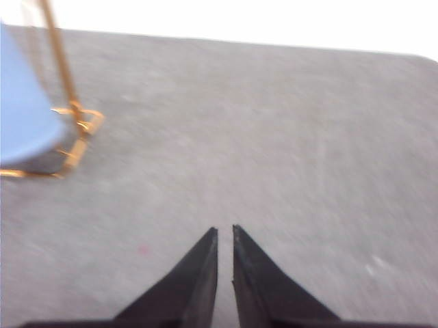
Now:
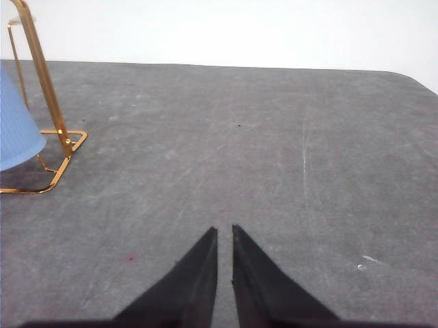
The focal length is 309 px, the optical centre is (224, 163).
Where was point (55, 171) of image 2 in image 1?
[69, 154]
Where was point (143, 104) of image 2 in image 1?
[157, 84]
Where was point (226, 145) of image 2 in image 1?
[240, 133]
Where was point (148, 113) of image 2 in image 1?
[162, 93]
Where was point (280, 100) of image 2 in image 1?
[299, 83]
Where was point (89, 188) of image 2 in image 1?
[103, 173]
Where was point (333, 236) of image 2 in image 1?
[345, 237]
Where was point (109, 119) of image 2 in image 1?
[124, 98]
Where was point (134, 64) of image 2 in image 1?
[149, 37]
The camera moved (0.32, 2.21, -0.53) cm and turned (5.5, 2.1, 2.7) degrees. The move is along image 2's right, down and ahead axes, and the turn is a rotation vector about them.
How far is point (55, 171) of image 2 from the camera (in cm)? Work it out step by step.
In image 1: (69, 154)
Lens distortion: small
Without the rotation = (69, 154) rotated by (-5.5, -2.1, -2.7) degrees = (55, 192)
Shift in y = 192 - 171 = 21 px
Pixels from centre = 192 - 163 = 29 px
Depth = (focal length * move down - pixels from centre * move ahead) / shift = (309 * 2.21 - 29 * (-0.53)) / 21 = (682.89 - (-15.37)) / 21 = 698.26 / 21 = 33.3 cm
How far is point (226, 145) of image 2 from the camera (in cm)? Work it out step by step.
In image 1: (240, 133)
Lens distortion: small
Without the rotation = (240, 133) rotated by (-5.5, -2.1, -2.7) degrees = (228, 162)
Shift in y = 162 - 145 = 17 px
Pixels from centre = 162 - 163 = -1 px
Depth = (focal length * move down - pixels from centre * move ahead) / shift = (309 * 2.21 - (-1) * (-0.53)) / 17 = (682.89 - 0.53) / 17 = 682.36 / 17 = 40.1 cm
